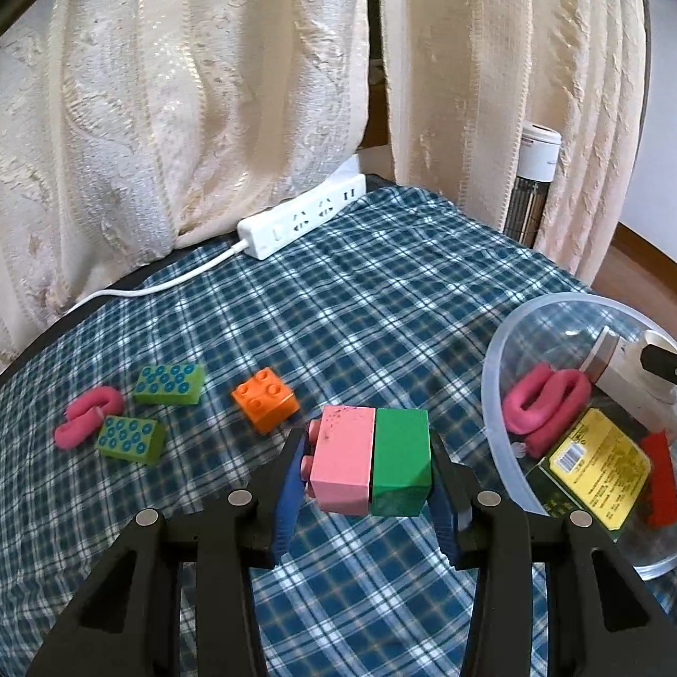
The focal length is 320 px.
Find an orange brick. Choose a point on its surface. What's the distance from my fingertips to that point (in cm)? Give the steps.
Where the fingertips would meet: pixel (362, 436), depth ≈ 13.1 cm
Orange brick: pixel (264, 398), depth ≈ 19.7 cm
Ahead = object depth - fingertip depth = 19.7 - 13.1 = 6.6 cm
Right of the fingertips ≈ -6.3 cm
Down from the fingertips ≈ -0.5 cm
Total distance = sqrt(ahead^2 + right^2 + down^2) = sqrt(6.6^2 + (-6.3)^2 + (-0.5)^2) = 9.1 cm
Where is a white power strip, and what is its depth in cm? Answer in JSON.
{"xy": [267, 231], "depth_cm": 31.9}
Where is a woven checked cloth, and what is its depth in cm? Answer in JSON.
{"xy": [383, 309], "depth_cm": 26.9}
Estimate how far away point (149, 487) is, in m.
0.17
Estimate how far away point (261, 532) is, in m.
0.07
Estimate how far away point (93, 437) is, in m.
0.20
